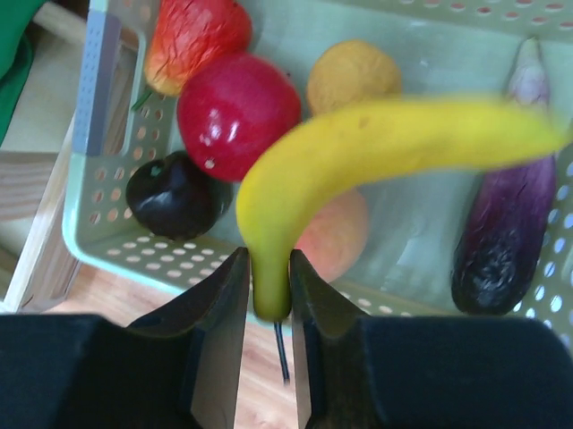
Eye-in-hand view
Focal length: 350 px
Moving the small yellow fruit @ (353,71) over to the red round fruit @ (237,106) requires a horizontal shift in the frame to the left.
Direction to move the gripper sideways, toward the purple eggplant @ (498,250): right.
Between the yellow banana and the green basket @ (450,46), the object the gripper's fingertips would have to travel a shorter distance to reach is the yellow banana.
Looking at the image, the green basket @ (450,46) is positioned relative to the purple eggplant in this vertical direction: up.
